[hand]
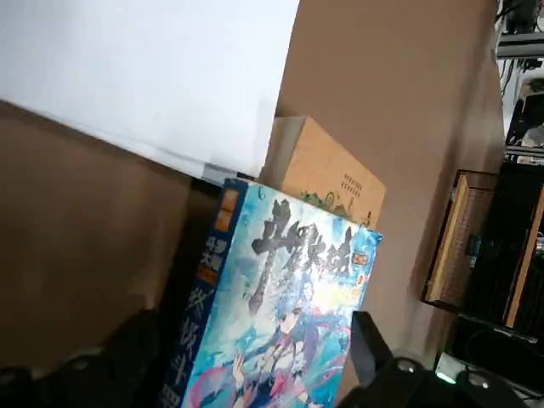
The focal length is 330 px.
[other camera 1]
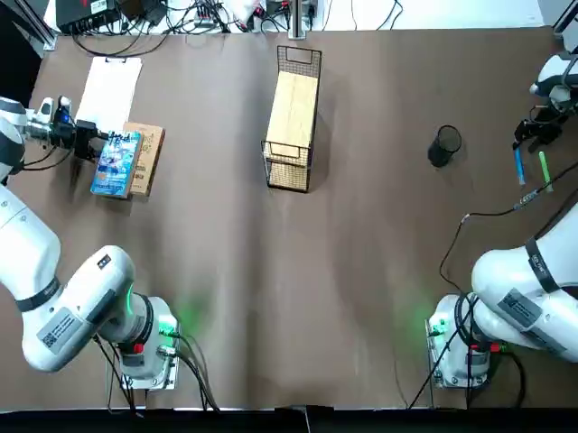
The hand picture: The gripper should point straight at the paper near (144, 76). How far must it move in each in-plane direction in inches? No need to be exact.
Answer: Left by 2 inches, up by 4 inches.
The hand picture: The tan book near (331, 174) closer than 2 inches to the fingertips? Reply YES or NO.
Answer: NO.
